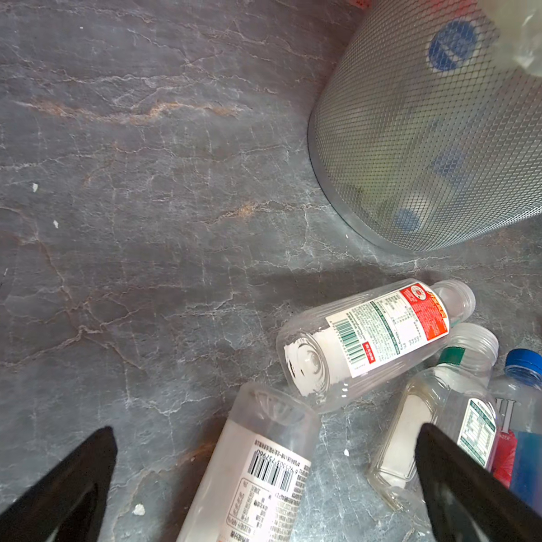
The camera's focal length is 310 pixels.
Could you work out the 3D offset from the gripper's fingertips to the white-labelled bottle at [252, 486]? Three numbers please, in millimeters, along the camera axes: x right, y down, z forward.
Answer: (-6, 57, 68)
